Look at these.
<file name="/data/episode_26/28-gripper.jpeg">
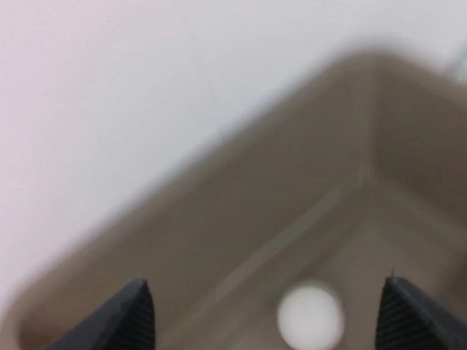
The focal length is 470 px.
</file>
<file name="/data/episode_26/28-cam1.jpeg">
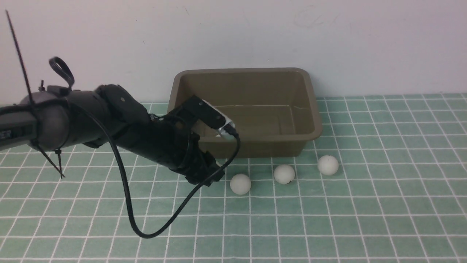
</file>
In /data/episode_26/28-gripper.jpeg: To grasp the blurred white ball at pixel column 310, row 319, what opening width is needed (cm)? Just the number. 4.2
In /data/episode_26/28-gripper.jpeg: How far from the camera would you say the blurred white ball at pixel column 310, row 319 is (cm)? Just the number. 27.8
